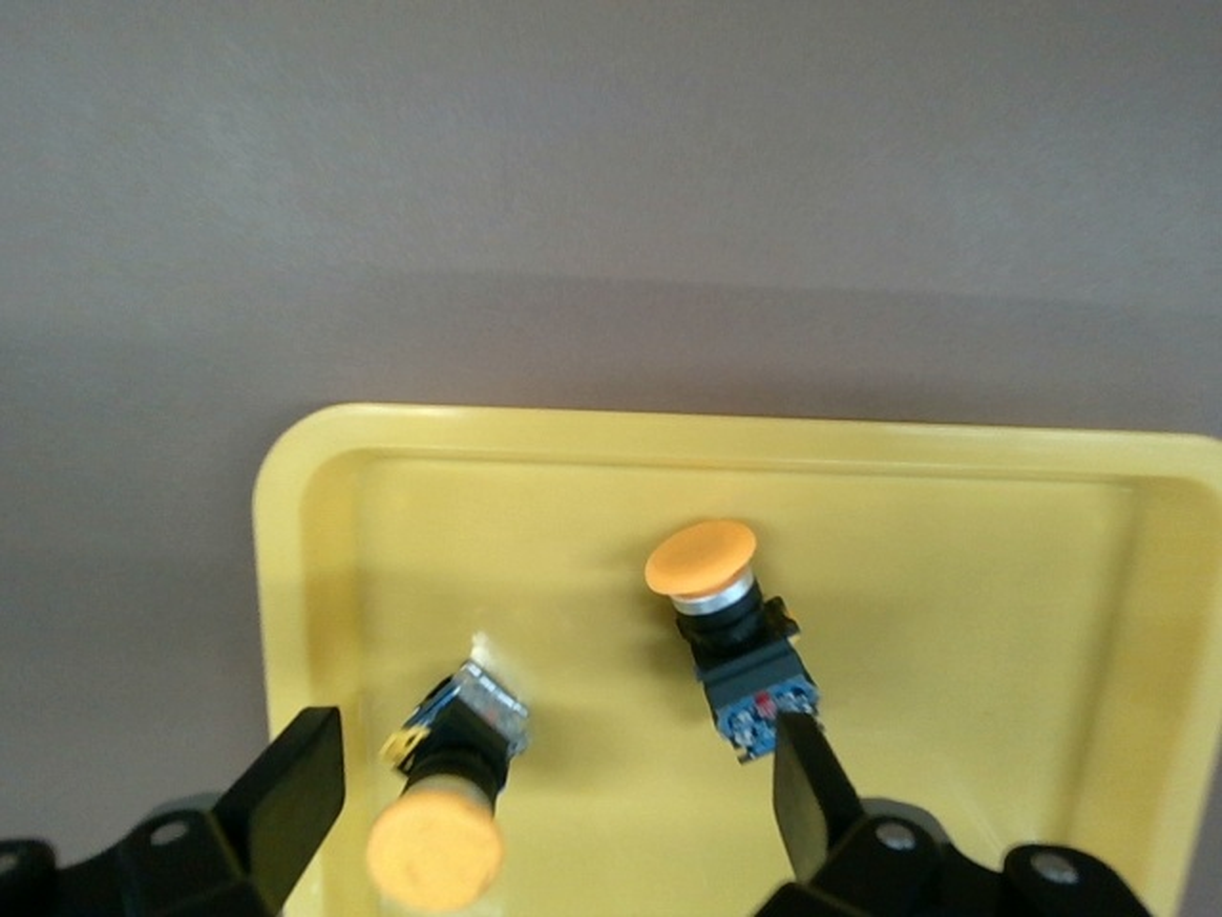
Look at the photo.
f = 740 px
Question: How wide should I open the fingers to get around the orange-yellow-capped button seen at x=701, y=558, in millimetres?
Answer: 40mm.

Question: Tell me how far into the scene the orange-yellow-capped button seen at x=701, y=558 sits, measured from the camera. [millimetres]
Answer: 253mm.

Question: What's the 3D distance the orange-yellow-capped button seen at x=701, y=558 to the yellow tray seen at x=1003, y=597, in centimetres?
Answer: 12.0cm.

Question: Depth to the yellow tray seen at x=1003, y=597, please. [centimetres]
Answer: 27.6cm.

